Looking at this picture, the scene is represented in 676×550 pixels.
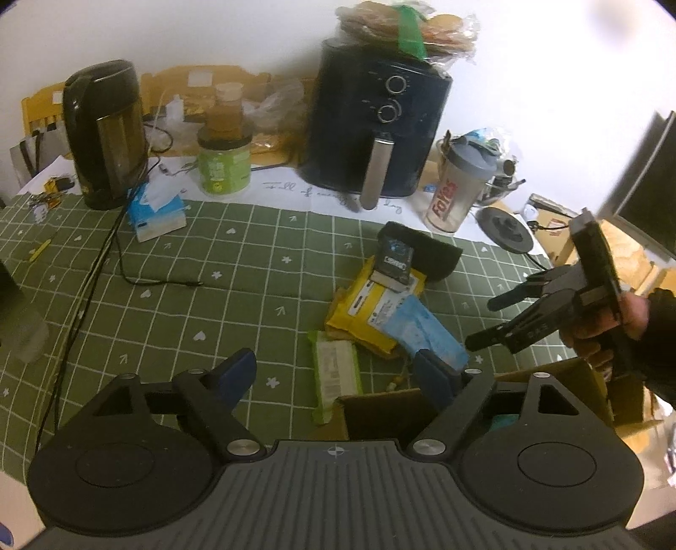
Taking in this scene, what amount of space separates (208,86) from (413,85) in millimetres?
617

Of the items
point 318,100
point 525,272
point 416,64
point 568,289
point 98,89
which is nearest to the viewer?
point 568,289

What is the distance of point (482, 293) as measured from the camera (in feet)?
1.663

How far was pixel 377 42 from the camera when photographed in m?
0.375

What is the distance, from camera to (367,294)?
0.400m

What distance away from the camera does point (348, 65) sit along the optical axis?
420 mm

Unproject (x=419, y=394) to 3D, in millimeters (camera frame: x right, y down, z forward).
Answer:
(56, 75, 196)

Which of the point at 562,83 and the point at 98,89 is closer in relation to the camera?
the point at 98,89

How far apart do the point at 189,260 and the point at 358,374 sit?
0.951ft

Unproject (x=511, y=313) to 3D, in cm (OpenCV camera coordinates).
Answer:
(30.9, 5.5, 48.9)

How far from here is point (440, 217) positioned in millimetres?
562

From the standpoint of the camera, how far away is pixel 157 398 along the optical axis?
0.083 m

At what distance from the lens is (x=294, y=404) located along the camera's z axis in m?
0.333

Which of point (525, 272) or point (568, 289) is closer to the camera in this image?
point (568, 289)

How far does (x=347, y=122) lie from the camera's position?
1.610 feet

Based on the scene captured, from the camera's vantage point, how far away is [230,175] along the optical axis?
19.99 inches

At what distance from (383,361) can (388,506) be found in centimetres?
35.6

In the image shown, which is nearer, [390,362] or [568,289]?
[568,289]

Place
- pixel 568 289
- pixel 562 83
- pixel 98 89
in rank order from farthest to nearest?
pixel 562 83, pixel 98 89, pixel 568 289

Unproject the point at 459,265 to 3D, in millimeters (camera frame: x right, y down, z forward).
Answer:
(226, -31, 542)

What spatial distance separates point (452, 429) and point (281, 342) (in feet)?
1.084

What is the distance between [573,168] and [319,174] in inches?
38.28

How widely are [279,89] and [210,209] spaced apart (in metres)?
0.418
